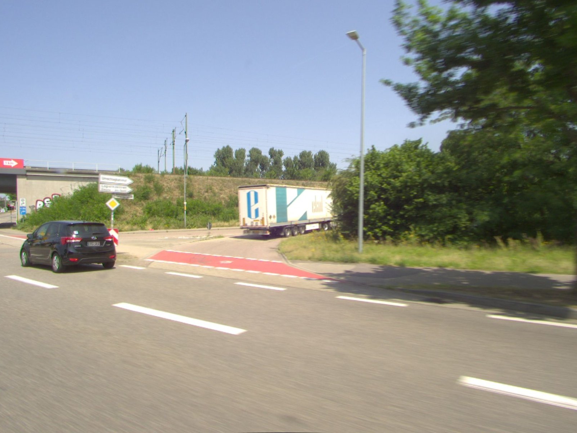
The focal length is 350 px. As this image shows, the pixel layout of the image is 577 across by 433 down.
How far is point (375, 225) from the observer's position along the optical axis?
61.7 ft

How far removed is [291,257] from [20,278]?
9845 millimetres

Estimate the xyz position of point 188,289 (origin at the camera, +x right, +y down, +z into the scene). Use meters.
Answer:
(-2.36, 1.66, 8.26)

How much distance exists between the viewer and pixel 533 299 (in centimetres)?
716

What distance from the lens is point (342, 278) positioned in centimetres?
1075

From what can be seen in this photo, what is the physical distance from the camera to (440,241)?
1697 cm

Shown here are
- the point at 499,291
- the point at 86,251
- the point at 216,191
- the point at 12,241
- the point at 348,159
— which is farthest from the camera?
the point at 216,191

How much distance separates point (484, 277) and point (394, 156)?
1120 cm

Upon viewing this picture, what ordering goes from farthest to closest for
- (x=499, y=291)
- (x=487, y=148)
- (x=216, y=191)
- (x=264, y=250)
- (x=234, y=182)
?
(x=234, y=182), (x=216, y=191), (x=264, y=250), (x=487, y=148), (x=499, y=291)

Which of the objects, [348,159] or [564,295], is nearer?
[564,295]

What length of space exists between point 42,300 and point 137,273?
389 centimetres

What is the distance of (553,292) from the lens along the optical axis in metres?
7.60

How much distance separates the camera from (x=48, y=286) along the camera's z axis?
8.27m

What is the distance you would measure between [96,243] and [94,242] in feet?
0.27

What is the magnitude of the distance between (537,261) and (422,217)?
7.49 metres

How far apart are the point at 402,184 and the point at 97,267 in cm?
1387

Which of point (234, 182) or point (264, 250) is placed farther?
point (234, 182)

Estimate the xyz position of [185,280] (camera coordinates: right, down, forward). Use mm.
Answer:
(-2805, 1685, 9566)

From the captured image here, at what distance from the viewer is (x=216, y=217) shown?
42248 millimetres

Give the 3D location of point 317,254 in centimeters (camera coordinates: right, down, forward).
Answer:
(126, 158, 1545)

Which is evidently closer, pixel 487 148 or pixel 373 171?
pixel 487 148

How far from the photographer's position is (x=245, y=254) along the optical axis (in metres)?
17.5

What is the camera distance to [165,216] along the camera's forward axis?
120 ft
